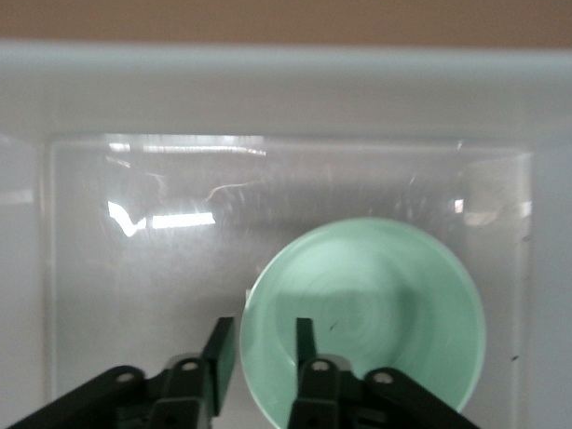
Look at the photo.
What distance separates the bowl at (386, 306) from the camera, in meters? 0.226 m
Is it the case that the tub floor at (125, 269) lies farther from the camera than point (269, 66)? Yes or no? yes
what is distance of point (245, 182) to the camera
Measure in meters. 0.223 m
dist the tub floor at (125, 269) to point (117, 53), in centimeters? 14.1 cm
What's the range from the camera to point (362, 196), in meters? 0.226 m
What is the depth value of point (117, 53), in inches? 4.8 in
